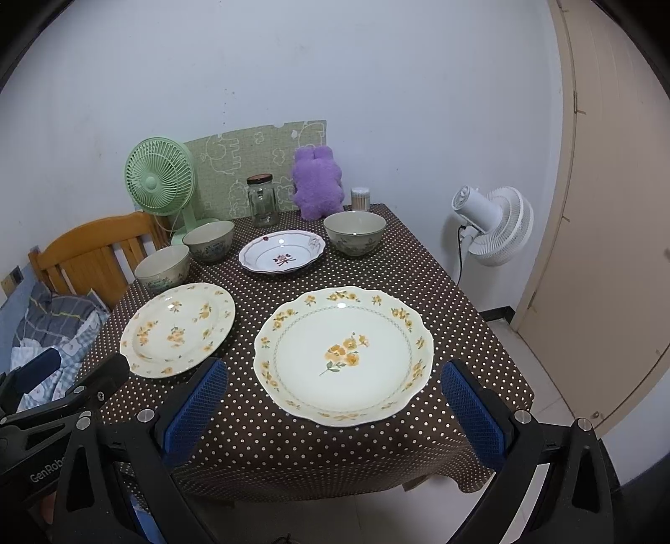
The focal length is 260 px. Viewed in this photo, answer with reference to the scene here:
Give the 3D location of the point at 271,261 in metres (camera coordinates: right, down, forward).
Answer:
(-0.122, -0.049, 0.511)

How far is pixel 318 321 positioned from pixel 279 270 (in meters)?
0.144

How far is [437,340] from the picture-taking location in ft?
1.084

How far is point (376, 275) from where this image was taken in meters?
0.464

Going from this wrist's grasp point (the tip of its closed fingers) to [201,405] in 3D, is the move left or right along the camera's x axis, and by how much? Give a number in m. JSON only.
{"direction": "left", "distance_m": 0.051}

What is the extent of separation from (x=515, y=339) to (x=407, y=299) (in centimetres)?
120.5

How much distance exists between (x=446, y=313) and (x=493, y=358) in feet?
0.350

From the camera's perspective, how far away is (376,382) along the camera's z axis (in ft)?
0.898

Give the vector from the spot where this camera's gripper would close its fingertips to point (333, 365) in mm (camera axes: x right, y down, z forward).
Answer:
(0, 59, 168)

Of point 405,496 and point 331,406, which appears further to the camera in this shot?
point 405,496

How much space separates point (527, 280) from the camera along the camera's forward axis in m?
1.148

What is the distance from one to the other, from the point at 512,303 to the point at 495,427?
5.053 feet

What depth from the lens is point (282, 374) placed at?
0.282 metres

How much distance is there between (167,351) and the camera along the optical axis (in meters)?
0.315

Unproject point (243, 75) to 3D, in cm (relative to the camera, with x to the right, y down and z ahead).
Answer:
(-25.3, -59.5, 51.5)

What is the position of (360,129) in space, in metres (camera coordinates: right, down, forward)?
(0.084, -0.467, 0.668)

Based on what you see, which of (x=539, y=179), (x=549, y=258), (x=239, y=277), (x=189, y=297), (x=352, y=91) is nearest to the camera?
(x=189, y=297)

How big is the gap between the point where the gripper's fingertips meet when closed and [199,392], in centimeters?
7.0

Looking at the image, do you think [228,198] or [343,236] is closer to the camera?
[343,236]

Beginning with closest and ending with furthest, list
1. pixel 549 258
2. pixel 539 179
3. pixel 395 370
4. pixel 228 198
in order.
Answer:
pixel 395 370, pixel 228 198, pixel 539 179, pixel 549 258

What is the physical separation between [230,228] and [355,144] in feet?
1.493

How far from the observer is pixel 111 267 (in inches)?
29.19

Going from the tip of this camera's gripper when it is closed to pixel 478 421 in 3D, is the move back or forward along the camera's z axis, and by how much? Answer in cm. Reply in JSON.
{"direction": "back", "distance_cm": 5.8}

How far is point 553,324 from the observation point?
91.4cm

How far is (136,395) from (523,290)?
165.8cm

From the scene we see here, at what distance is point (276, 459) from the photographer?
0.213 meters

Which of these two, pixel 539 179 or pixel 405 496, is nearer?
pixel 405 496
